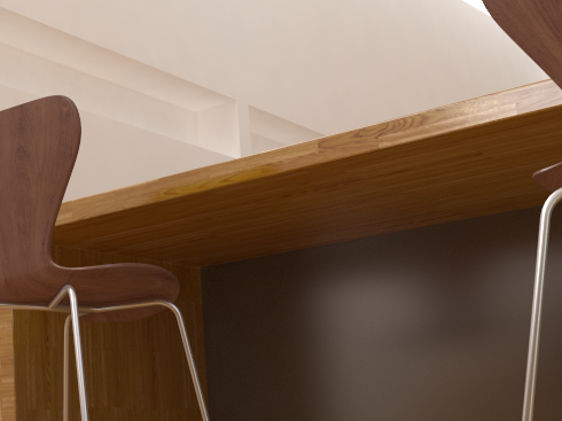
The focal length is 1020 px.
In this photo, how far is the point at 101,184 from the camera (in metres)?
3.47

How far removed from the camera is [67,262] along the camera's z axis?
2414 millimetres

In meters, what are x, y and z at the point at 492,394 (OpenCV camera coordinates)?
(0.49, 0.42, 2.37)

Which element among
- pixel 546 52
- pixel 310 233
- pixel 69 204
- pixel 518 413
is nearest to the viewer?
pixel 546 52

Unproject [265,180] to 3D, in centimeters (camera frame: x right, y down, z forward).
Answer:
(-3, -6, 195)

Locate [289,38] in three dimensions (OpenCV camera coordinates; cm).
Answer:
(4, -80, 480)

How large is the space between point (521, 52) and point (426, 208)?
5.80 m

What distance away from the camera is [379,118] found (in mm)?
5482

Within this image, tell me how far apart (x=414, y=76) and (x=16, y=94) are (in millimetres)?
3248

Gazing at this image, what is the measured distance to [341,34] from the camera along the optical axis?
17.3 feet

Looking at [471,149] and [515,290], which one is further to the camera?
[515,290]

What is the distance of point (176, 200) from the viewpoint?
6.71ft

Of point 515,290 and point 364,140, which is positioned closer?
point 364,140

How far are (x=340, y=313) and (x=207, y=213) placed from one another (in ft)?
1.92

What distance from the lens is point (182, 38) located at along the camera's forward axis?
159 inches

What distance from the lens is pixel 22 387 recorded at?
2215 mm

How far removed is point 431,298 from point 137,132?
1.57 meters

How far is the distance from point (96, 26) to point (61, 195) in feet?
6.47

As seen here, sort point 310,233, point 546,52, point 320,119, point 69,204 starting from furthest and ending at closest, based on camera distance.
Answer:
point 320,119 → point 310,233 → point 69,204 → point 546,52

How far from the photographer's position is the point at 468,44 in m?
6.86

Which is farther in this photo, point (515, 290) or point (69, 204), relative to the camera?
point (515, 290)

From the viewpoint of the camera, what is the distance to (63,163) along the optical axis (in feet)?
5.72

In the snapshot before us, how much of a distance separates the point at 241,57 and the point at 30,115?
8.80ft
